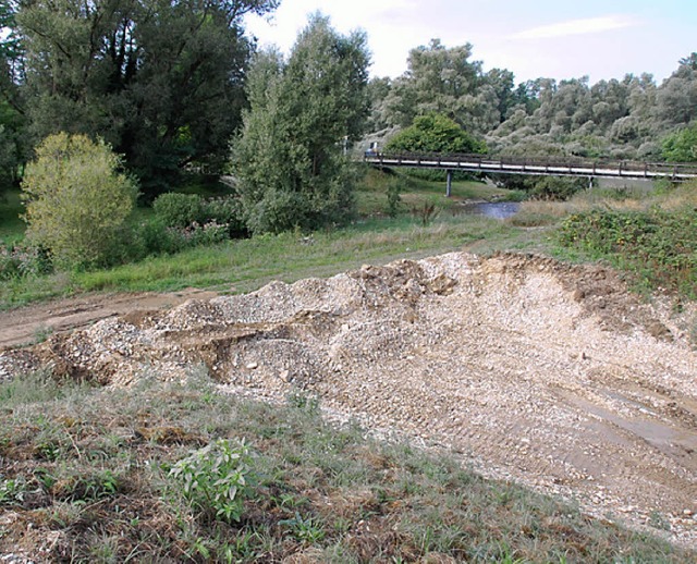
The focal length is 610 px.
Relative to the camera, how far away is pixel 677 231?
13.6 metres

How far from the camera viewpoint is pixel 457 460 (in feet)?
22.3

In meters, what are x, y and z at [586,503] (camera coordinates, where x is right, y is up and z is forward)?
(2.52, -2.35, 6.41)

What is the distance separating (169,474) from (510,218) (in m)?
23.8

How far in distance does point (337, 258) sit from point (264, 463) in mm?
13176

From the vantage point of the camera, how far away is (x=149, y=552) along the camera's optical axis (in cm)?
358

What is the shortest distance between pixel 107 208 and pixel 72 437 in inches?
466

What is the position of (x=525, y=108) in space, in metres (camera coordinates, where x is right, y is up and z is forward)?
(22.70, 22.28, 77.62)

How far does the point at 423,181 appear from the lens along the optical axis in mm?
47438

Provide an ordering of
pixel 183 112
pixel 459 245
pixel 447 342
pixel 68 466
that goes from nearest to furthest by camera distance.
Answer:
pixel 68 466
pixel 447 342
pixel 459 245
pixel 183 112

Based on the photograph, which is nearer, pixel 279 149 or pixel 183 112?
pixel 279 149

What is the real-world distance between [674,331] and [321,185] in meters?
14.2

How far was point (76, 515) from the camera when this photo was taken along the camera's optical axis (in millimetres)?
3729

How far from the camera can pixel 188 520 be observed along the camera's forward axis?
381 cm

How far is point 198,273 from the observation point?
15.5 m

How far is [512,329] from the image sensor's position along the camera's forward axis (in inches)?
495

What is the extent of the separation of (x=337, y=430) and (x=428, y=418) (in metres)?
2.34

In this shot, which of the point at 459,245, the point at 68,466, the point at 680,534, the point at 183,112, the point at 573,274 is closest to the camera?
the point at 68,466

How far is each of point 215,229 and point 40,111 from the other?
10519mm

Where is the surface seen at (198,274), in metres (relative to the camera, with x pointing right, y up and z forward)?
(-3.79, 0.18, 15.30)

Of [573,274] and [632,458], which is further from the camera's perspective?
[573,274]

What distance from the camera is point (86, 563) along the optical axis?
3422 mm

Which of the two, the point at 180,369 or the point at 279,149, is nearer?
the point at 180,369
